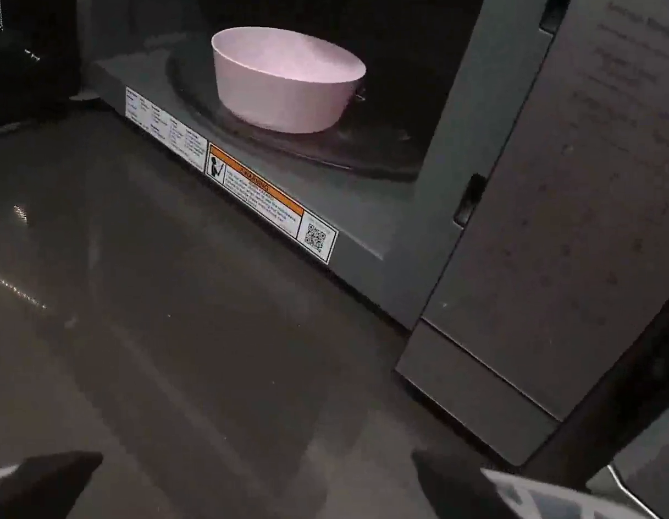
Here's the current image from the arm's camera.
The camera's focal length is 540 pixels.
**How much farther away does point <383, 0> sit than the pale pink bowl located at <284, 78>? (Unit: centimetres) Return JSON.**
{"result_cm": 28.4}

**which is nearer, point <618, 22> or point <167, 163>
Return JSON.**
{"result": "point <618, 22>"}

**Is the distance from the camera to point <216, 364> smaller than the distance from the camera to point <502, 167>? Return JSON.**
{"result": false}

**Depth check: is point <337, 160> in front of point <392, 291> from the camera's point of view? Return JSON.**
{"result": false}

